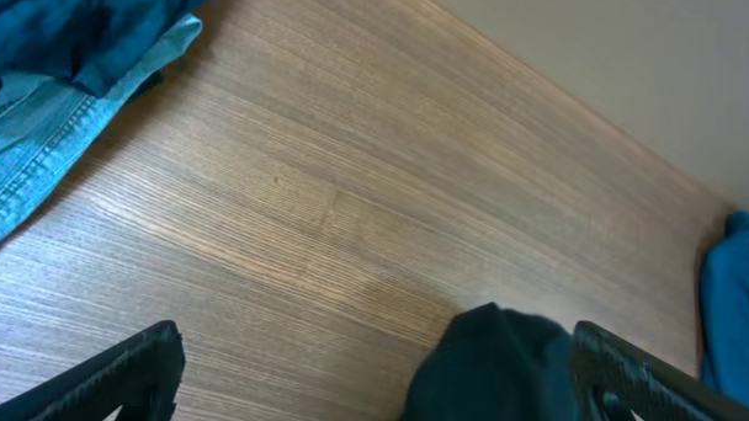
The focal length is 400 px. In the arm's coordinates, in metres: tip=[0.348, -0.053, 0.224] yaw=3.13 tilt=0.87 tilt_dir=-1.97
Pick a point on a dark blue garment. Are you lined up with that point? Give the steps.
Dark blue garment: pixel (73, 28)
Going straight down, the gripper lands at: (246, 335)
Error right in the image ≈ -0.129 m
Error up in the image ≈ 0.174 m
Image right, in the arm's axes = (cos(yaw), sin(yaw)) = (cos(3.13), sin(3.13)) = (-1.000, 0.012)
Image up, in the arm's axes = (-sin(yaw), cos(yaw)) = (-0.012, -1.000)
Move = error right × image right + error up × image up = -0.129 × (-1.000, 0.012) + 0.174 × (-0.012, -1.000) = (0.127, -0.176) m
New position = tip + move = (0.348, -0.053) + (0.127, -0.176) = (0.475, -0.229) m
Distance to move = √(0.127² + (-0.176)²) = 0.217 m
Lined up (within 0.02 m)? 0.217 ≥ 0.02, so no
